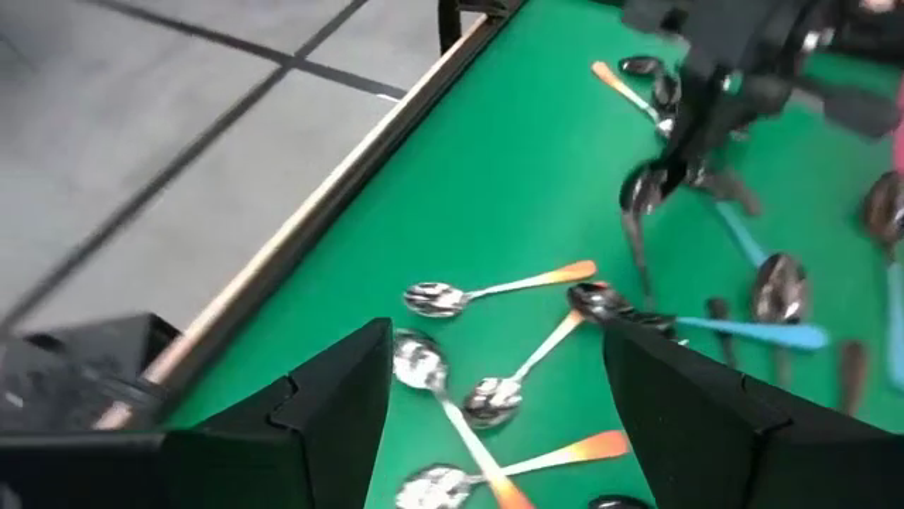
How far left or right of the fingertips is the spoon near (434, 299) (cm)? Left 3.0 cm.
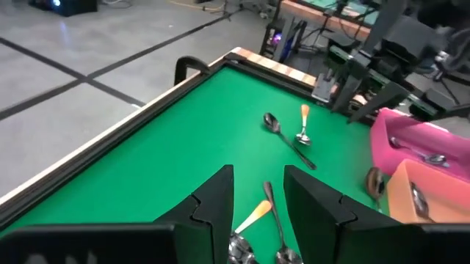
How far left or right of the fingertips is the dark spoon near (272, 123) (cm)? Right 6.8 cm.
